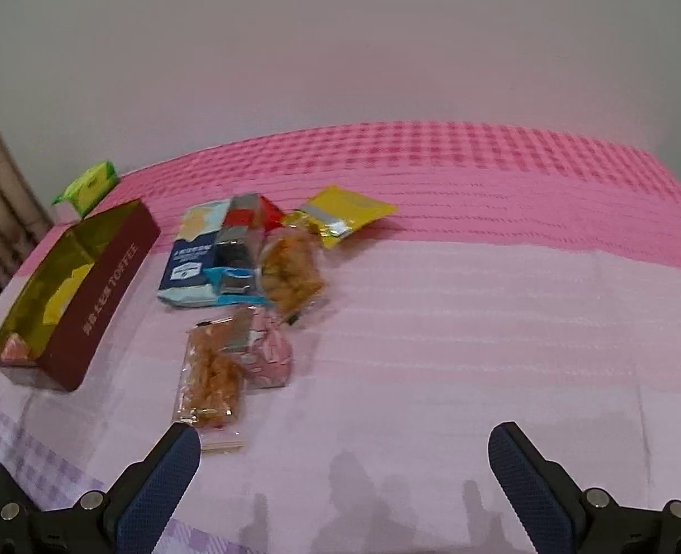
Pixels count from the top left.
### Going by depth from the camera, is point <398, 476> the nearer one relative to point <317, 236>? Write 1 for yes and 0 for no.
1

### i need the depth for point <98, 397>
about 22.6cm

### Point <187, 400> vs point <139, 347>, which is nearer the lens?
point <187, 400>

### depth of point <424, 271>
about 25.4cm

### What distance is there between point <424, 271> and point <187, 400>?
about 19.1cm

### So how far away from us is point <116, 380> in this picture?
about 23.6cm

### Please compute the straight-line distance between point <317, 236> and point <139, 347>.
about 18.0cm

